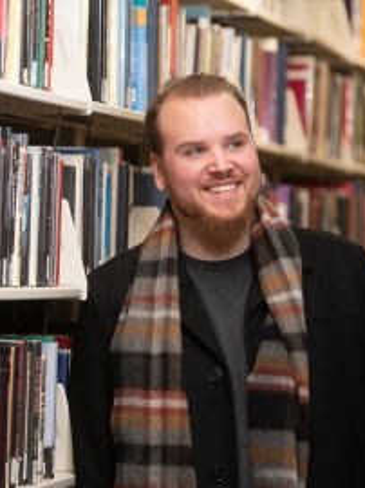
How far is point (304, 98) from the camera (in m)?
3.883
